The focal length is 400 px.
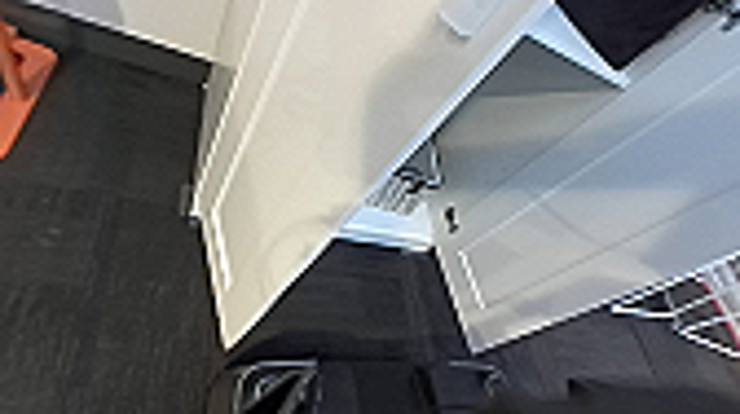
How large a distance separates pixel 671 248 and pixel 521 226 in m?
0.338

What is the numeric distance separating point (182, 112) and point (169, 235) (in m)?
0.438

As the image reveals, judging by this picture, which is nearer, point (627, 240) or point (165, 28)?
point (627, 240)

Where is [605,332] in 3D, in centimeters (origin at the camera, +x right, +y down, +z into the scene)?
(104.8, 49.9, 171.0)

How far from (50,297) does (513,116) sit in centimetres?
117.8

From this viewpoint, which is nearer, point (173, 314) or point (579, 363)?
point (173, 314)

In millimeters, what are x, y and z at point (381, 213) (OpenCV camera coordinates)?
(52, -14, 1261)

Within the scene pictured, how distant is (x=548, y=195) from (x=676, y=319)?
1645 mm

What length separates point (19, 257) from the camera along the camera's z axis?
825 mm

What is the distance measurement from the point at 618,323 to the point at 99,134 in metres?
2.126

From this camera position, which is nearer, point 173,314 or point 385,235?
point 173,314

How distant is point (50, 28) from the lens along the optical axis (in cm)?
111.7

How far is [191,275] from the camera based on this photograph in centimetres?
98.9

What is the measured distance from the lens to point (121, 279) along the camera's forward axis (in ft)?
2.960

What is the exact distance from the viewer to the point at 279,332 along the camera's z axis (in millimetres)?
1031

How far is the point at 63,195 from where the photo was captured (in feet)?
3.050

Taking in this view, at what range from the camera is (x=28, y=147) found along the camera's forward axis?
944 mm

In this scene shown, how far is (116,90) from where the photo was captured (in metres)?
1.148

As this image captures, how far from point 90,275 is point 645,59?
1279mm

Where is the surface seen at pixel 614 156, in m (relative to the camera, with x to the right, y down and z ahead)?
(0.548, -0.135, 0.863)

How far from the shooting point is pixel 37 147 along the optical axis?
95.4cm
